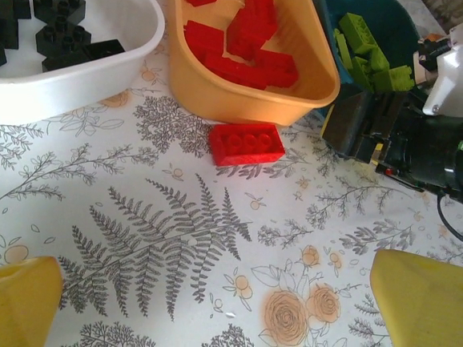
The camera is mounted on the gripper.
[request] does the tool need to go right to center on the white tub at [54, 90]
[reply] no
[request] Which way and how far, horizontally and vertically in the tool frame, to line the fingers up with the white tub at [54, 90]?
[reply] left: 10.1 centimetres, then up: 2.3 centimetres
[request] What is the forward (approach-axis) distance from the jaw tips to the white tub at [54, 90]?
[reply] 12.7 centimetres
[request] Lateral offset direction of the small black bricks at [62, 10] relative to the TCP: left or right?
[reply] left
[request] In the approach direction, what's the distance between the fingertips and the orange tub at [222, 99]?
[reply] 18.2 centimetres
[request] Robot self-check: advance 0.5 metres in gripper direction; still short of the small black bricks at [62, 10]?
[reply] no
